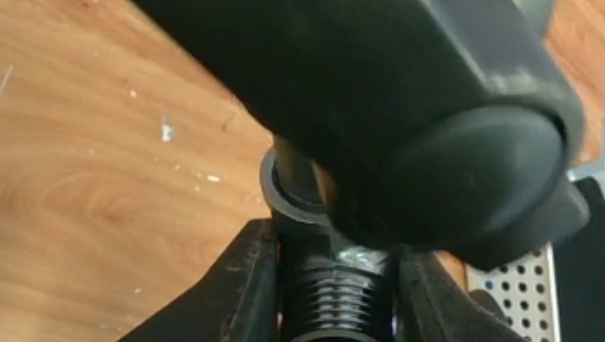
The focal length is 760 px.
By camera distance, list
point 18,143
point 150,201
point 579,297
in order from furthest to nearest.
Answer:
point 579,297
point 150,201
point 18,143

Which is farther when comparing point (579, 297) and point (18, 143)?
point (579, 297)

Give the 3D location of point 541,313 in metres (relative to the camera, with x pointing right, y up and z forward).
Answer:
(0.192, -0.114, 0.594)

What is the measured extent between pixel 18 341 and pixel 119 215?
77 mm

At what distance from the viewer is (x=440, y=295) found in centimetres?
10.8

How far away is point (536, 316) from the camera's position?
0.597 m

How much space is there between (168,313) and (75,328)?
291mm

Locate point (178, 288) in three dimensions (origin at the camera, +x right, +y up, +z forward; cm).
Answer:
(-6.7, -6.4, 41.8)

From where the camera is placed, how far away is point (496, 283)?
24.37 inches

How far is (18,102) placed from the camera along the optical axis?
354mm

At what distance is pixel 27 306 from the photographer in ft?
1.160

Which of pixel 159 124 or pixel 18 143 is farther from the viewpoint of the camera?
pixel 159 124

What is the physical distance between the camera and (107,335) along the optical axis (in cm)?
38.4

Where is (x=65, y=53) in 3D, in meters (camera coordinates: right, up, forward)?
(-0.115, 0.057, 0.372)

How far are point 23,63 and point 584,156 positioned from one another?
2.224 feet

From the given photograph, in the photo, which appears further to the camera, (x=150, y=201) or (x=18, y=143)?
(x=150, y=201)

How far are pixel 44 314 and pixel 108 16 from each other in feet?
0.496

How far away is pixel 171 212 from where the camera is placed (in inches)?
16.41

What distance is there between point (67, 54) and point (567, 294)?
1.542 ft

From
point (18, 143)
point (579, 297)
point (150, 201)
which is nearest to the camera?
point (18, 143)

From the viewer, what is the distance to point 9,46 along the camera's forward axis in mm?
351

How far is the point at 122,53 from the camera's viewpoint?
0.397 metres

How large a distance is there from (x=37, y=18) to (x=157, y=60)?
0.071 metres
